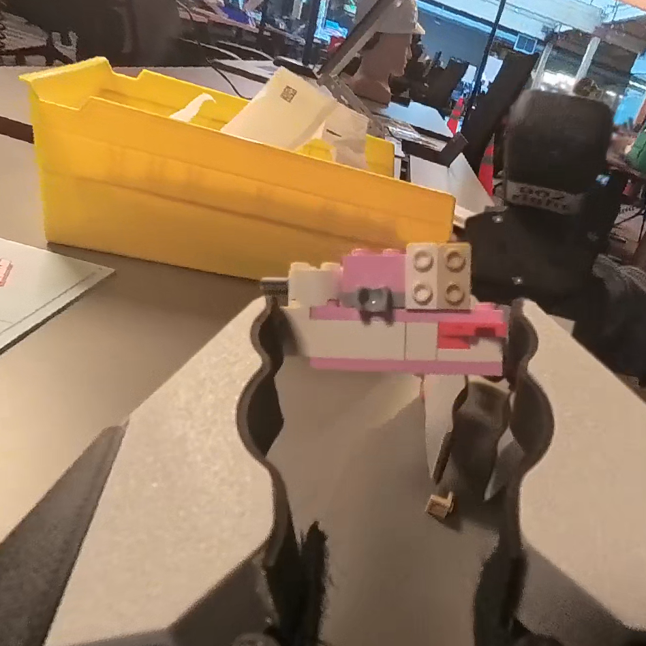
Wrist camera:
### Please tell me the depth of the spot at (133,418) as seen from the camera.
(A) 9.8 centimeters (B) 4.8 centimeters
A

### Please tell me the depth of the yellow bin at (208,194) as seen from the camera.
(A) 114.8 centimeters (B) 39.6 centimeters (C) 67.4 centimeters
B

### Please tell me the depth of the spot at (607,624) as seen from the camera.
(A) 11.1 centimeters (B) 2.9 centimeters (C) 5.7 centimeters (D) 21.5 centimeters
C

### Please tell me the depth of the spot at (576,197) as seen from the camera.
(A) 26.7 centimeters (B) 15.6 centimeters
A

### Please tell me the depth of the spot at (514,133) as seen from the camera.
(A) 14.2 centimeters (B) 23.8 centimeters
B

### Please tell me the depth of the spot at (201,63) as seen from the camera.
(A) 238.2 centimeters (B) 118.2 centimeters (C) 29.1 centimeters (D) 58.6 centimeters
A

